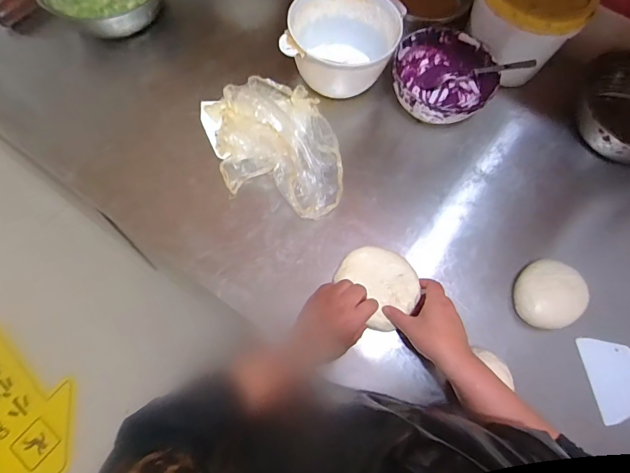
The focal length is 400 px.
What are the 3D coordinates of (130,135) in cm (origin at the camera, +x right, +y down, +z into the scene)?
(-34.0, -18.5, 73.2)

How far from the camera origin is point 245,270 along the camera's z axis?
62.6 centimetres

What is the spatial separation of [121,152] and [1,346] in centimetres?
115.8

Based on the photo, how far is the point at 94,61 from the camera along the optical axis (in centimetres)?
79.6

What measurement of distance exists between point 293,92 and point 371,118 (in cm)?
16.1

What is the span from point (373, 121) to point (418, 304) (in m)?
0.379

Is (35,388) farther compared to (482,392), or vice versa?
(35,388)

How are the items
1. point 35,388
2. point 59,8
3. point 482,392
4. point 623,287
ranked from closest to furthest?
1. point 482,392
2. point 623,287
3. point 59,8
4. point 35,388

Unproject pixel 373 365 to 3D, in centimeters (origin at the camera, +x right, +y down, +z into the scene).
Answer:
(8.4, 18.8, 59.1)

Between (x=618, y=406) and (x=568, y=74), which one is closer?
(x=618, y=406)

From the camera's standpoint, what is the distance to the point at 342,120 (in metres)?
0.775

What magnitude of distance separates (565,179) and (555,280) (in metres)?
0.226

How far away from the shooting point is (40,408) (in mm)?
1363

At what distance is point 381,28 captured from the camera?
2.466 ft

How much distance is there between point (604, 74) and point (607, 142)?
226 millimetres

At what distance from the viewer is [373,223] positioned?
664mm

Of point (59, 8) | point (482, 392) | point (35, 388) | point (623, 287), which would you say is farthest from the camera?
point (35, 388)

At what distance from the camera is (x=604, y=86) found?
0.834 metres

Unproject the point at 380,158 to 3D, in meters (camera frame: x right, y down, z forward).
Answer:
(0.118, -0.141, 0.737)

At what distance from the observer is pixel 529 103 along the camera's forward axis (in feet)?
2.820

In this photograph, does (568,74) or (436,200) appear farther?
(568,74)

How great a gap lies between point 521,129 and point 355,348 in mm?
509

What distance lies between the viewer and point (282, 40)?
0.658 metres
